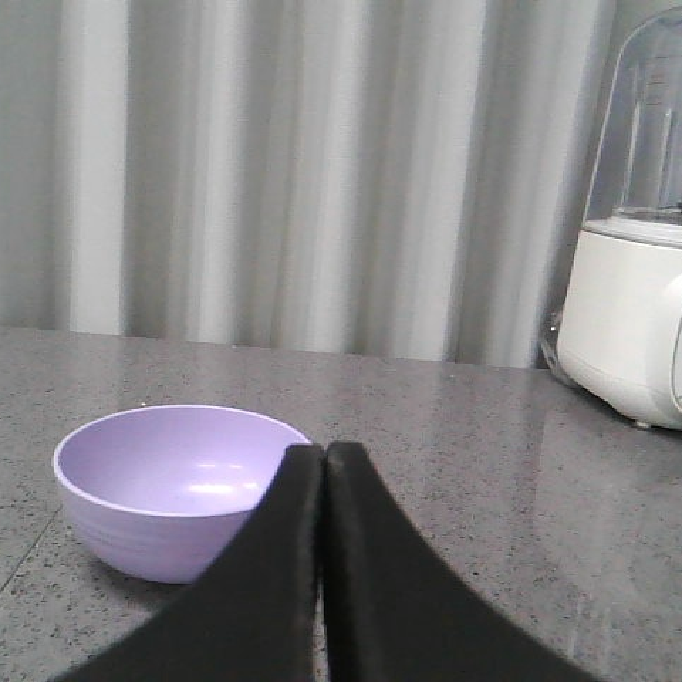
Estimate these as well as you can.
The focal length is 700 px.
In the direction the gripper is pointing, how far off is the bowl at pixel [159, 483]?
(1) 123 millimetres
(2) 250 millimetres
2
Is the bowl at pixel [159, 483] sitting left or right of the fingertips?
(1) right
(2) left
2
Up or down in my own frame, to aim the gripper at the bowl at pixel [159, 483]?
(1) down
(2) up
1
